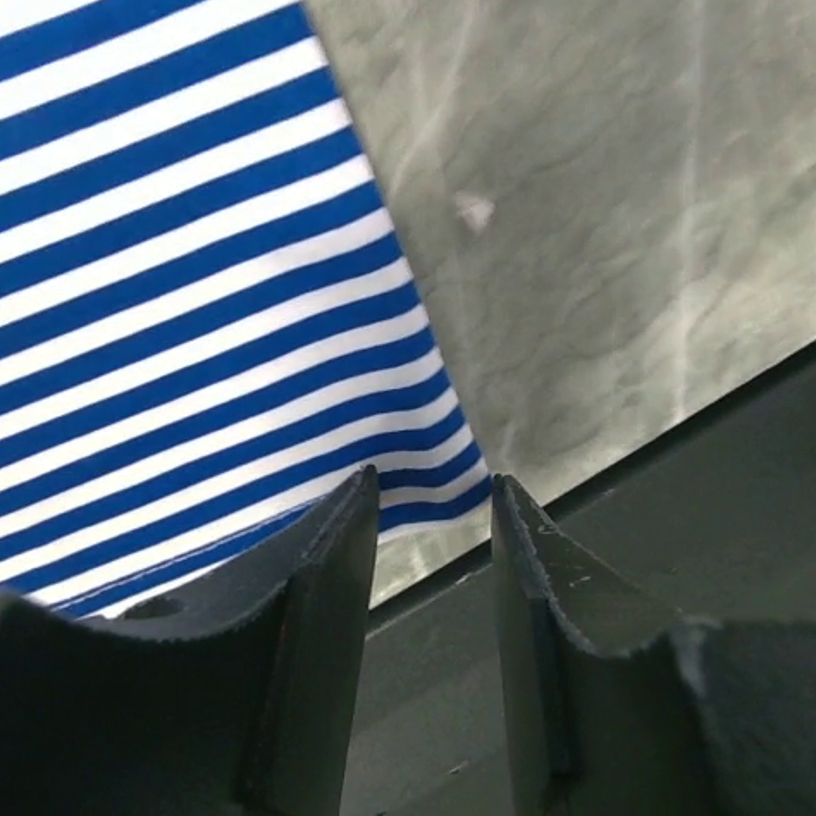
**How far sideways must you move the gripper to be aligned with the striped cloth at (x=171, y=324)?
[1] left by 4.9 centimetres
[2] right by 4.9 centimetres**
1

**Tell me the along-axis distance from the gripper's tips to the striped cloth at (x=171, y=324).**
1.0 centimetres

